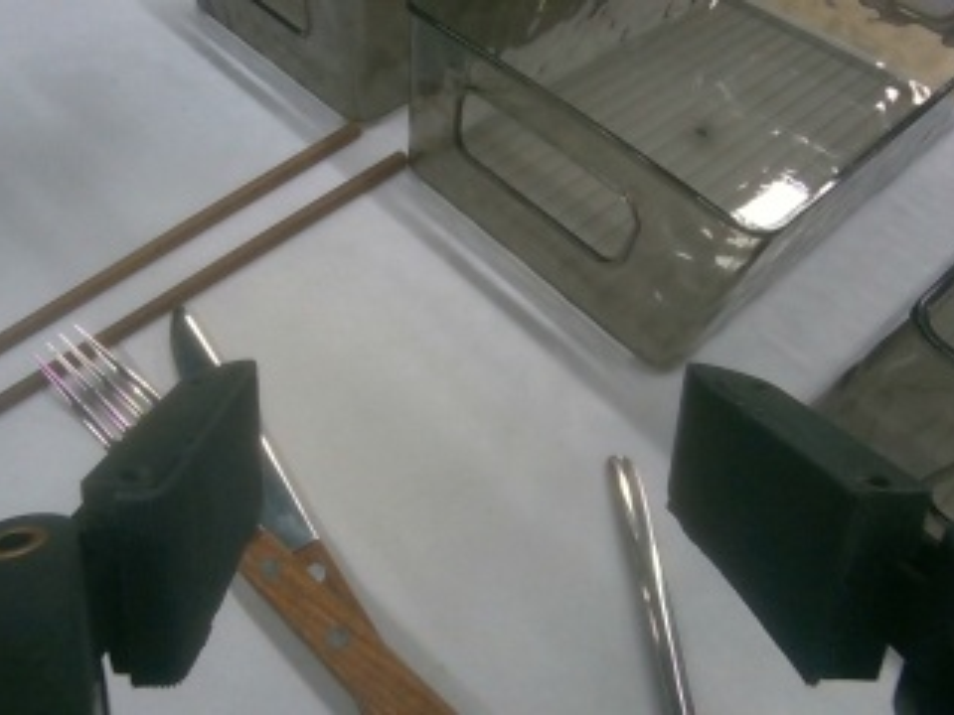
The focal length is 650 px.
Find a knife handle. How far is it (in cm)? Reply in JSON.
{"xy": [326, 618], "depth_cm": 17.1}
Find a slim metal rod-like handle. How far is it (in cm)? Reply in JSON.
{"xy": [621, 466], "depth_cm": 21.9}
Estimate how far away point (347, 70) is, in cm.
28.8
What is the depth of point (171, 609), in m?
0.068
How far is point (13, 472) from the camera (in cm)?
21.1
